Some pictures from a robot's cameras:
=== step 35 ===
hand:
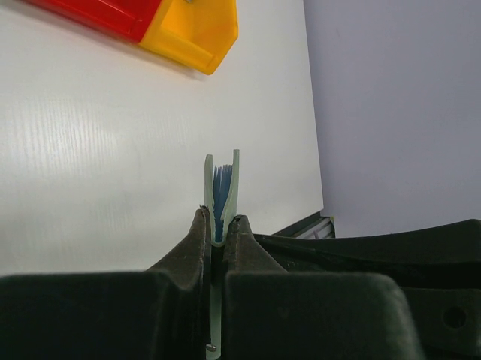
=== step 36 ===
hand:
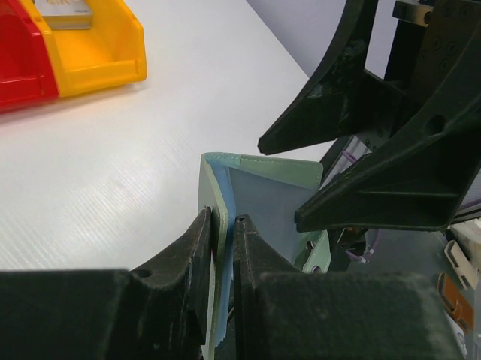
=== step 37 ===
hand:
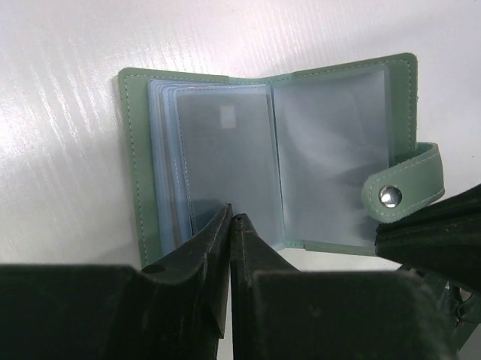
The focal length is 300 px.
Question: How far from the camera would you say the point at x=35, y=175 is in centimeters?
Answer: Roughly 12.0 centimeters.

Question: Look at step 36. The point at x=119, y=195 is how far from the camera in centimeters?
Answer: Roughly 35.2 centimeters.

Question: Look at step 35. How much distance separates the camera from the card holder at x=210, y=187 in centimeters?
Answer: Roughly 14.8 centimeters.

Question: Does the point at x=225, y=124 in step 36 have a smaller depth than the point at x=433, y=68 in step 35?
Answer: Yes.

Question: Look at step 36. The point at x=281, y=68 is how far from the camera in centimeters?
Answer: Roughly 67.0 centimeters.

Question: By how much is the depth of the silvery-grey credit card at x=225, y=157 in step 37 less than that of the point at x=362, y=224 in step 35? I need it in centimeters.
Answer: 62.5 centimeters.

